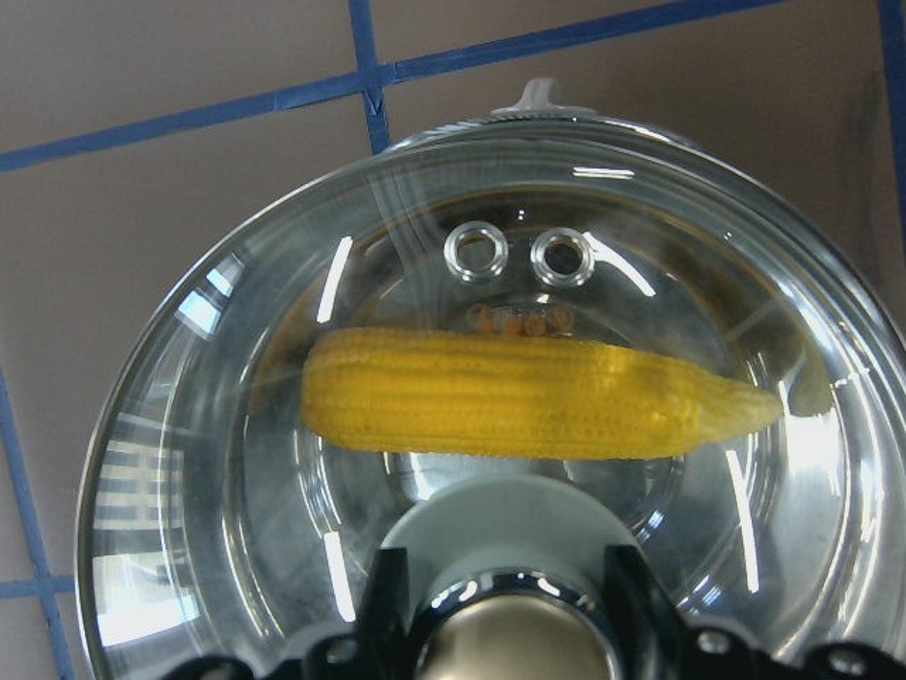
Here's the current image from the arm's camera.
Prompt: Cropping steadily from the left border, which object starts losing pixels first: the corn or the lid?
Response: the lid

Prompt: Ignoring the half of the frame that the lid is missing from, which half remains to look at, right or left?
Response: left

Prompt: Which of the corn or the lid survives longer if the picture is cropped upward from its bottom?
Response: the corn

